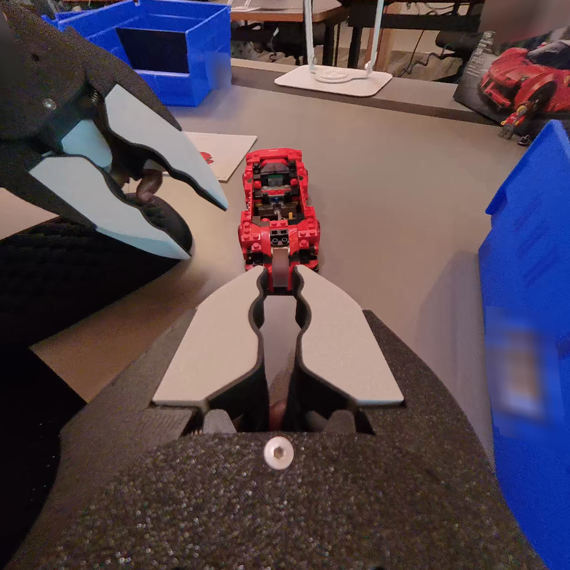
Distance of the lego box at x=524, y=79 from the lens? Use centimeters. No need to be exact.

Along the camera's viewing axis, the lego box at x=524, y=79 is 33 cm out.

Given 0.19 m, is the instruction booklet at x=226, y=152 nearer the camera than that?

No

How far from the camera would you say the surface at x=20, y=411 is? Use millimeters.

The surface at x=20, y=411 appears at a camera distance of 152 mm.

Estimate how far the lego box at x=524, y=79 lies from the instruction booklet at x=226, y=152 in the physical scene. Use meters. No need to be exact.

The direct distance between the instruction booklet at x=226, y=152 and the lego box at x=524, y=79 works out to 0.42 m.

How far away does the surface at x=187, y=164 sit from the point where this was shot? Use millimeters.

Along the camera's viewing axis, the surface at x=187, y=164 is 163 mm out.

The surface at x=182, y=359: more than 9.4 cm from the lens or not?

No

